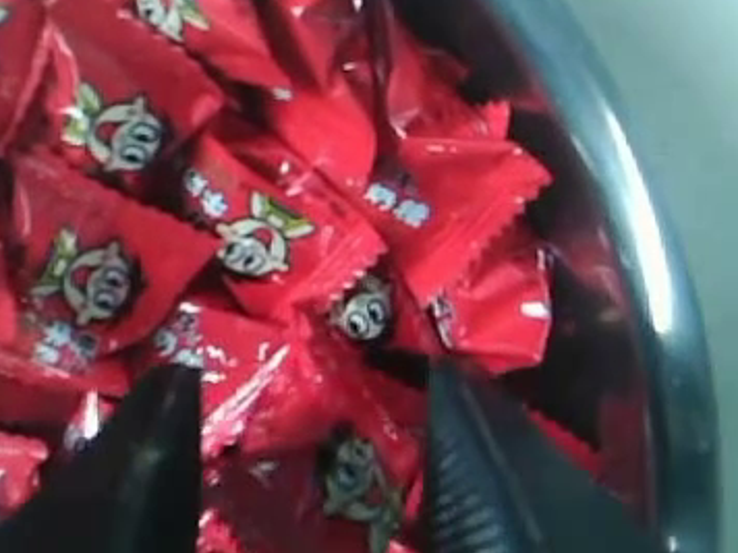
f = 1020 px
The lateral shift required before the jaws line up with the bowl at (625, 371) is 0.041 m to the right.
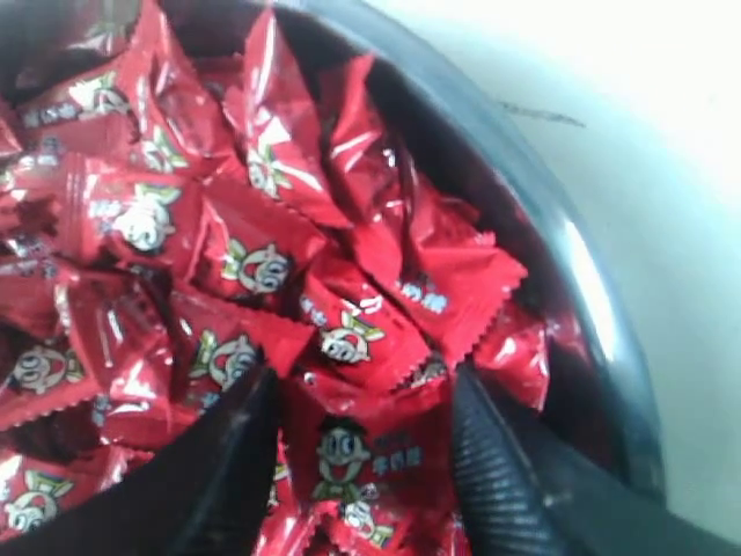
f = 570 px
The lateral shift required before the jaws line up with the red candy at (511, 356) is 0.031 m to the right.
